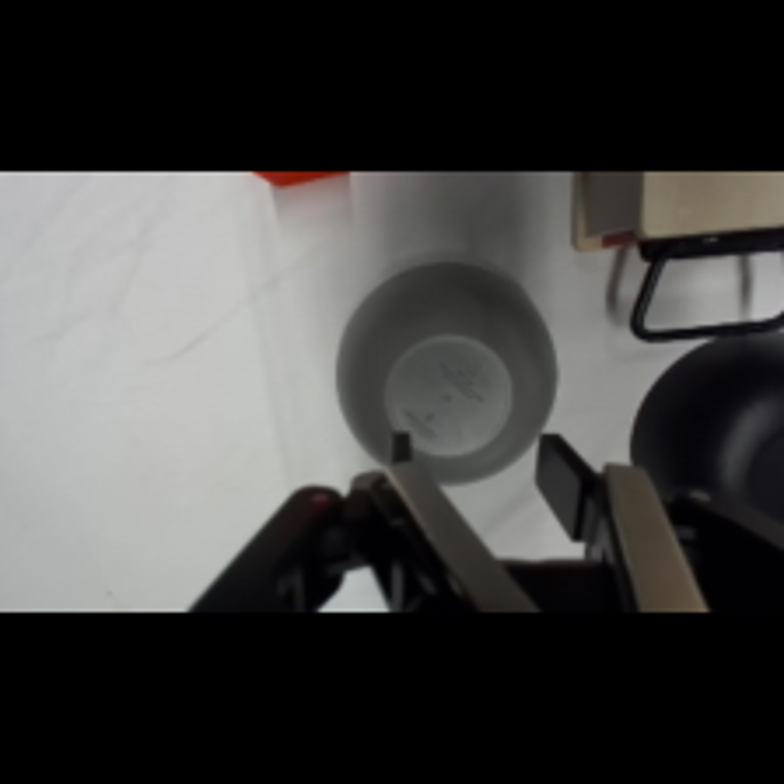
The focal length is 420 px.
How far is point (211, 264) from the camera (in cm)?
33.3
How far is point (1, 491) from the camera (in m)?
0.390
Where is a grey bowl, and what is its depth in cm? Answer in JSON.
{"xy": [456, 358], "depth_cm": 27.8}
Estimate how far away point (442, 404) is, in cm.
28.2
